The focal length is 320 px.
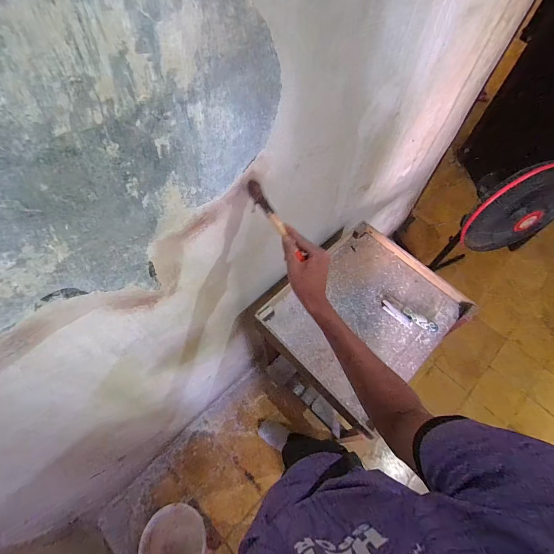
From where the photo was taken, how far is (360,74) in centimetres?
61.4

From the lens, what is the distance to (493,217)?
125.5 centimetres

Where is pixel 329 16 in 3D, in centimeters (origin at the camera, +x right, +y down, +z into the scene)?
(7.8, -38.4, 46.4)

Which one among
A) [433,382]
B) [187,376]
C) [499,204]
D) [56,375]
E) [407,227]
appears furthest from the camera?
[407,227]

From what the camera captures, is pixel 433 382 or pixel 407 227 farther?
pixel 407 227

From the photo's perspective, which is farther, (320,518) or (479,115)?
(479,115)

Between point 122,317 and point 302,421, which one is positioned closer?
point 122,317

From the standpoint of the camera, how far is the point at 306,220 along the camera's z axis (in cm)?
88.1

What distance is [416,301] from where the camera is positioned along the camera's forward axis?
1.002m

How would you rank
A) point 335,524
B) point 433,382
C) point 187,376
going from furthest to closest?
1. point 433,382
2. point 187,376
3. point 335,524

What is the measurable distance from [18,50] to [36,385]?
0.508 metres

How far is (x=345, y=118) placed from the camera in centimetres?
68.1

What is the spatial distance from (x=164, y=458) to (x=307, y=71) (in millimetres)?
1495

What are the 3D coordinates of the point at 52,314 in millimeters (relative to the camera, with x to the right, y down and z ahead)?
(-326, 54, 458)

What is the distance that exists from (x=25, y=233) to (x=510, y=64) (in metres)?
2.790

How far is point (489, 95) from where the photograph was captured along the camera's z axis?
84.04 inches

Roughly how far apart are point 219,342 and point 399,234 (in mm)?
1442

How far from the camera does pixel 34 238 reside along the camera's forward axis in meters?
0.363

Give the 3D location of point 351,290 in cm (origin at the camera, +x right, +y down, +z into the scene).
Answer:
(24.1, 4.3, 101.5)

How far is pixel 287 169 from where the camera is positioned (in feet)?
2.109

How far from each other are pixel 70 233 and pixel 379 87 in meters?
0.674

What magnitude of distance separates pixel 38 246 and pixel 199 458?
4.250ft

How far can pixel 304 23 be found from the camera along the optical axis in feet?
1.447
